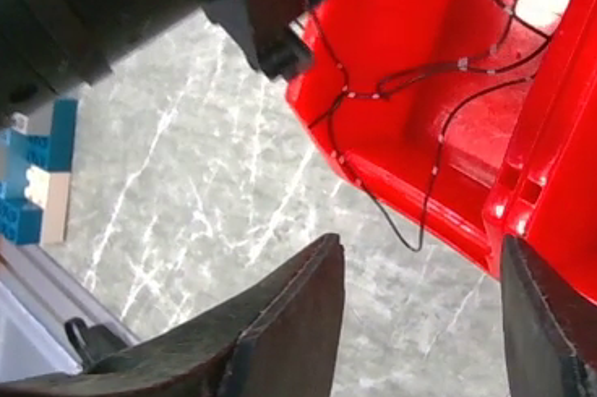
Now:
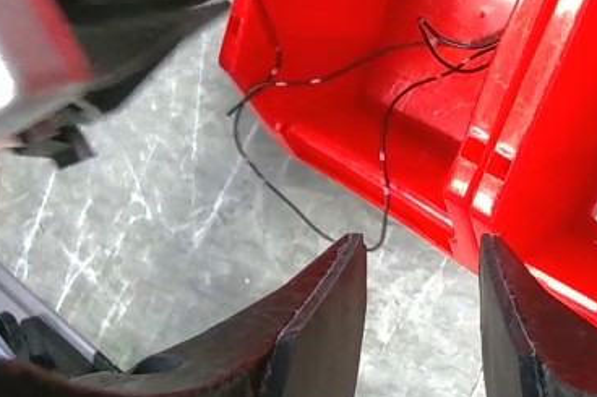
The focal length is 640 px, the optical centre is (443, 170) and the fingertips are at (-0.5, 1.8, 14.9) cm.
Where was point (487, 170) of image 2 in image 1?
[521, 195]
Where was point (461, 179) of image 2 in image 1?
[498, 201]
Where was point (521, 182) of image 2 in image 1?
[551, 205]
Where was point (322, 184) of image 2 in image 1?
[370, 206]
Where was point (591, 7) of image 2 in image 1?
out of view
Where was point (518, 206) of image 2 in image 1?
[550, 226]
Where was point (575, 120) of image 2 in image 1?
out of view
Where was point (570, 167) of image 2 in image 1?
out of view
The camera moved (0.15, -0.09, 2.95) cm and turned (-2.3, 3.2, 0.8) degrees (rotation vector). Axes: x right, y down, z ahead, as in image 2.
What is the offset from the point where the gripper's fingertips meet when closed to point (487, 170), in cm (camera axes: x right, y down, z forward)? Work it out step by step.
Same point in image 1: (521, 195)
Lens distortion: small
Without the rotation = (521, 195) rotated by (2.3, -3.2, -0.8) degrees = (485, 168)
Parallax in x = 485 − 487 = -2 px, too small to triangulate
Depth by eye ≈ 18.9 cm
Right of the camera = (x − centre x) × depth ÷ focal length = (487 − 443) × 18.9 ÷ 640 = 1.3 cm
Down from the camera = (y − centre y) × depth ÷ focal length = (170 − 170) × 18.9 ÷ 640 = 0.0 cm
From the fingertips = (right, down, depth) − fingertips = (1.3, 0.0, 18.9) − (-0.5, 1.8, 14.9) = (1.8, -1.8, 4.0) cm
Between the fingers? no
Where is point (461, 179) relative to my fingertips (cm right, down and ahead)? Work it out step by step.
Same point in image 1: (498, 201)
Lens distortion: small
Without the rotation = (498, 201) rotated by (2.3, -3.2, -0.8) degrees = (462, 175)
Parallax in y = 175 − 179 = -4 px, too small to triangulate
Depth by eye ≈ 19.4 cm
Right of the camera = (x − centre x) × depth ÷ focal length = (461 − 443) × 19.4 ÷ 640 = 0.5 cm
Down from the camera = (y − centre y) × depth ÷ focal length = (179 − 170) × 19.4 ÷ 640 = 0.3 cm
From the fingertips = (right, down, depth) − fingertips = (0.5, 0.3, 19.4) − (-0.5, 1.8, 14.9) = (1.0, -1.5, 4.5) cm
Between the fingers? no
